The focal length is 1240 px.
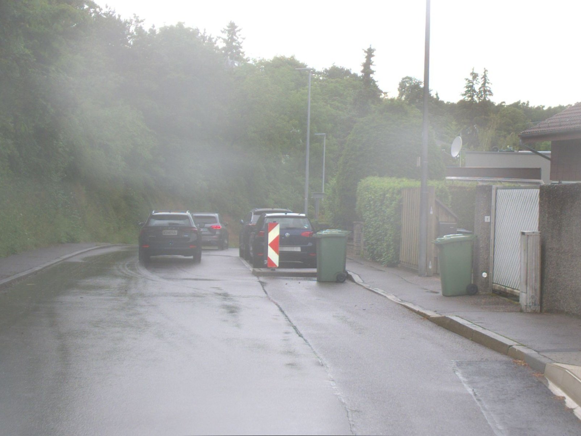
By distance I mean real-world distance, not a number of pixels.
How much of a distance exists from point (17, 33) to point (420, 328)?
10.7m

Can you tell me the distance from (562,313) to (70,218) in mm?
32727

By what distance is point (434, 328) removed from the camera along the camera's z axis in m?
16.5

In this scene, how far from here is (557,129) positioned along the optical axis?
41.4 meters

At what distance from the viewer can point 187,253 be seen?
92.0 feet

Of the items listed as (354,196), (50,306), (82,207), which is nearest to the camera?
(50,306)

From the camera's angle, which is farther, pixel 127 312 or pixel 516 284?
pixel 516 284

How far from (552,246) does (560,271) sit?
374 millimetres

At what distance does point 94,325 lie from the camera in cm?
1575

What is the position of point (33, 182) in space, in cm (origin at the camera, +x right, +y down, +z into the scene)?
(-874, -121, 4234)

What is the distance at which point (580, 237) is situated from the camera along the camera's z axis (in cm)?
1660

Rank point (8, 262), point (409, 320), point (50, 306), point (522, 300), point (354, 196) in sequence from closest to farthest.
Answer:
1. point (409, 320)
2. point (50, 306)
3. point (522, 300)
4. point (8, 262)
5. point (354, 196)

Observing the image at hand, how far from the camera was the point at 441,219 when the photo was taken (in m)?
26.4

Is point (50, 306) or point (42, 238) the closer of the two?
point (50, 306)

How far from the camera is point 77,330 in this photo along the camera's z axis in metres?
15.4

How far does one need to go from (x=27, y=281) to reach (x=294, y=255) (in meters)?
6.22

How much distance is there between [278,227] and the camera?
91.1ft

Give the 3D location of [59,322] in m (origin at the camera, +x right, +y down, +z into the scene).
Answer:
(-3.03, 1.36, 16.30)

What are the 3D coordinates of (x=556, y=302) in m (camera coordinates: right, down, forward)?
(3.74, 1.18, 17.56)

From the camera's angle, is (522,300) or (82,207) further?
(82,207)

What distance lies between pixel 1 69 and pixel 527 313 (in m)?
11.3

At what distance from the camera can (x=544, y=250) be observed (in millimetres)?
17553

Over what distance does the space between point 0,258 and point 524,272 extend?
15394 millimetres
